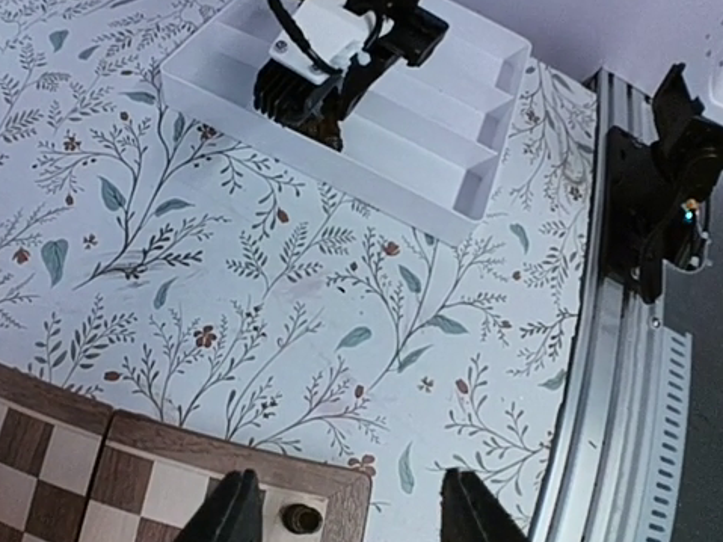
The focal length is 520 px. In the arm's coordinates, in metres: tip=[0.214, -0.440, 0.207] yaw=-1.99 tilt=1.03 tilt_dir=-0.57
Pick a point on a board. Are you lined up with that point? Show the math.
Board: pixel (159, 470)
Where the gripper would land if lowered straight down: (267, 508)
Gap right in the picture ≈ -0.057 m
Gap up in the picture ≈ 0.014 m
Picture right, in the arm's axes = (cos(yaw), sin(yaw)) = (cos(-1.99), sin(-1.99)) = (-0.407, -0.913)
Picture up, in the arm's axes = (-sin(yaw), cos(yaw)) = (0.913, -0.407)
Move = gap right · picture right + gap up · picture up = -0.057 · (-0.407, -0.913) + 0.014 · (0.913, -0.407) = (0.036, 0.046) m
New position = tip + move = (0.214, -0.440) + (0.036, 0.046) = (0.250, -0.394) m
Length of the move = √(0.036² + 0.046²) = 0.058 m
Lined up (within 0.02 m)? 0.058 ≥ 0.02, so no
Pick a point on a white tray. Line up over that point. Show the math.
White tray: pixel (423, 138)
Where the gripper would land if lowered straight down: (267, 508)
Gap right in the picture ≈ 0.108 m
Gap up in the picture ≈ 0.281 m
Picture right, in the arm's axes = (cos(yaw), sin(yaw)) = (cos(-1.99), sin(-1.99)) = (-0.407, -0.913)
Picture up, in the arm's axes = (-sin(yaw), cos(yaw)) = (0.913, -0.407)
Move = gap right · picture right + gap up · picture up = 0.108 · (-0.407, -0.913) + 0.281 · (0.913, -0.407) = (0.213, -0.213) m
New position = tip + move = (0.214, -0.440) + (0.213, -0.213) = (0.427, -0.653) m
Length of the move = √(0.213² + (-0.213)²) = 0.301 m
Lined up before moving (within 0.02 m)? 0.301 ≥ 0.02, so no
